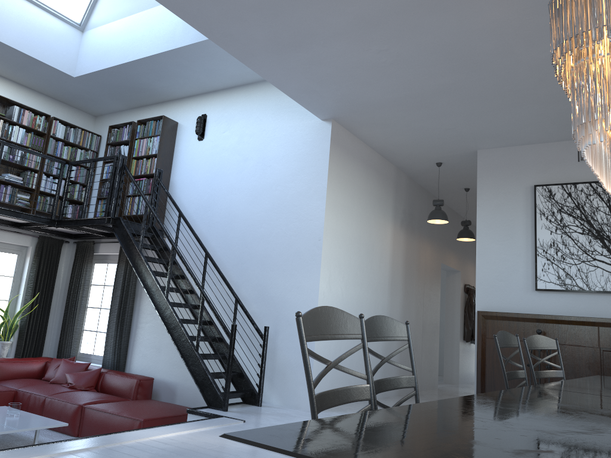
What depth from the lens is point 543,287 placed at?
613 cm

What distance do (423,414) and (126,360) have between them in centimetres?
665

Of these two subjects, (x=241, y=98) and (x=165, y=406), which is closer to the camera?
(x=165, y=406)

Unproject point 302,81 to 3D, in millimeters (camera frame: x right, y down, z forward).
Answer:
(-27, -1293, 5406)

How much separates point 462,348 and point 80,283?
7.16m

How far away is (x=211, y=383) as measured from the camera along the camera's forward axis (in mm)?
5316

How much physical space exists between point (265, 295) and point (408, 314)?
112 inches

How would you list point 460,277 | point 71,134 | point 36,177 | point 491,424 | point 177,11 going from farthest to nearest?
point 460,277, point 71,134, point 36,177, point 177,11, point 491,424

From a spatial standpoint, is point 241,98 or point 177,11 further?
point 241,98

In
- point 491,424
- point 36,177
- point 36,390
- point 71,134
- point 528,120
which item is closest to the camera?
point 491,424

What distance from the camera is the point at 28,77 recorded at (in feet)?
24.8

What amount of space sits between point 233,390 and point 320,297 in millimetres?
1540

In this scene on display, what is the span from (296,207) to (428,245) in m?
3.55

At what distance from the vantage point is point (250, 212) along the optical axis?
6.65 meters

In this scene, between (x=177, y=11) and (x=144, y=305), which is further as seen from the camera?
(x=144, y=305)

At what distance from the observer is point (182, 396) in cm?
656

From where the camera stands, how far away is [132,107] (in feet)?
27.4

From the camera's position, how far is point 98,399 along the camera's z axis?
6125mm

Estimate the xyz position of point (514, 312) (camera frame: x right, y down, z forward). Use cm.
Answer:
(247, 124, 627)

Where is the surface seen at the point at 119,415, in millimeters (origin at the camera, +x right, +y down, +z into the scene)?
(-1948, 2183, 5541)

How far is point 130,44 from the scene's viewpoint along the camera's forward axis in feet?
22.6

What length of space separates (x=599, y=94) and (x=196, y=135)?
19.9 ft

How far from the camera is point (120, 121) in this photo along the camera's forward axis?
8.51m
